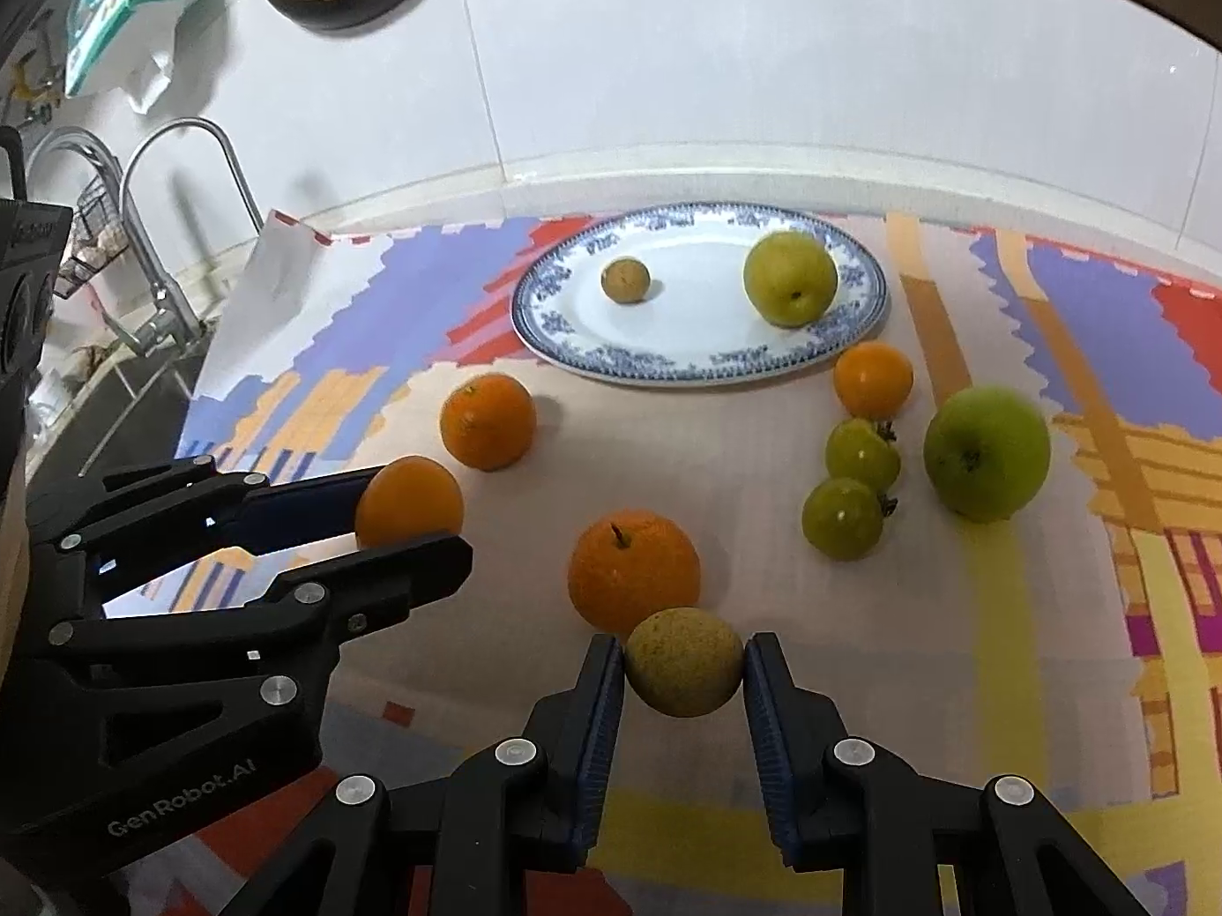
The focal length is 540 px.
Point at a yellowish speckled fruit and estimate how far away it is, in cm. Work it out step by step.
Location: (683, 655)
Edges: (684, 607), (684, 717)
Span in pixels = 717 − 607 = 110 px
Actual span ≈ 2.4 cm
Distance = focal length × actual span / span in pixels = 540 × 2.4 / 110 = 11.8 cm
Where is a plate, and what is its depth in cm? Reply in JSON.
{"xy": [698, 333], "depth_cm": 27.3}
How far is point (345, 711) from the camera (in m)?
0.158
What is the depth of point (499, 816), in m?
0.061
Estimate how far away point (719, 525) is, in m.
0.198
